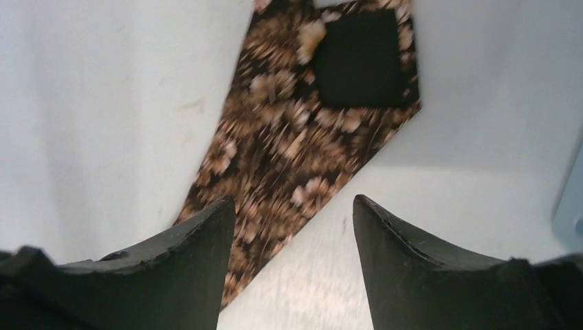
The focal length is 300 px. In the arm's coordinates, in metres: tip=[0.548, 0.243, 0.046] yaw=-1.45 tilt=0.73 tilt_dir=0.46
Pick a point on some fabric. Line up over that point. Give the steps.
Fabric: pixel (292, 146)
Where the gripper would land: (305, 187)
Gap right in the picture ~ -0.007 m
Gap up in the picture ~ 0.024 m
Picture right, in the arm's axes = (cos(yaw), sin(yaw)) = (cos(-1.45), sin(-1.45)) = (0.121, -0.993)
Picture up, in the arm's axes = (-sin(yaw), cos(yaw)) = (0.993, 0.121)
Move = gap right * picture right + gap up * picture up = -0.007 * (0.121, -0.993) + 0.024 * (0.993, 0.121) = (0.023, 0.010) m
New position = tip + move = (0.548, 0.243) + (0.023, 0.010) = (0.571, 0.253) m
Distance to move = sqrt(0.023**2 + 0.010**2) = 0.025 m
Already lined up (within 0.02 m)? 0.025 >= 0.02, so no
